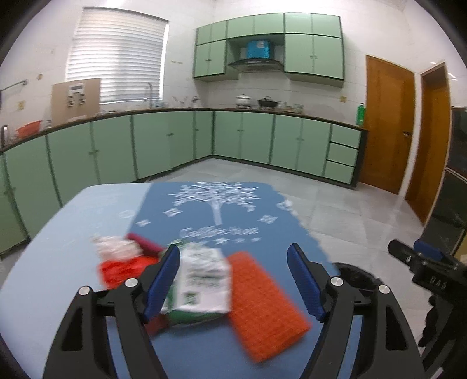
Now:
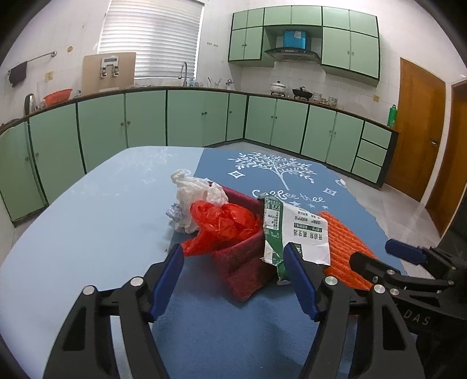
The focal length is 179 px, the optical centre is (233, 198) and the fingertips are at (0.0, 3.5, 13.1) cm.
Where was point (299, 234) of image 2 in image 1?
[194, 284]
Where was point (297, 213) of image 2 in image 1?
[192, 265]
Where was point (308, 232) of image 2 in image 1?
[205, 282]
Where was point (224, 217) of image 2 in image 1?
[126, 274]
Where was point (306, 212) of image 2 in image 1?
[207, 261]
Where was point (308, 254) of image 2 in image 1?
[202, 302]
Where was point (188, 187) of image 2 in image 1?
[101, 248]
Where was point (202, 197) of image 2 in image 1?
[112, 256]
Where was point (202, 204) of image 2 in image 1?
[106, 265]
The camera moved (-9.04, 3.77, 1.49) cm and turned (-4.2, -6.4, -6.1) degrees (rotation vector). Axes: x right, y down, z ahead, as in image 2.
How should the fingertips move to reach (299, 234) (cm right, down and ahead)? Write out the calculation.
Same point in image 1: (194, 284)
Lens distortion: too large to triangulate
Depth by eye ≈ 15.7 cm
Right of the camera ≈ 6.1 cm
Down from the camera ≈ 3.4 cm
From the fingertips = (right, down, depth) - fingertips = (6.1, 3.4, 15.7) - (0.0, 3.5, 13.1) = (6.1, -0.1, 2.6) cm
Between the fingers? no
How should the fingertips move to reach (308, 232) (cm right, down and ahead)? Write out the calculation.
Same point in image 1: (205, 282)
Lens distortion: too large to triangulate
Depth by eye ≈ 15.9 cm
Right of the camera ≈ 7.2 cm
Down from the camera ≈ 3.3 cm
From the fingertips = (right, down, depth) - fingertips = (7.2, 3.3, 15.9) - (0.0, 3.5, 13.1) = (7.2, -0.2, 2.8) cm
Between the fingers? no
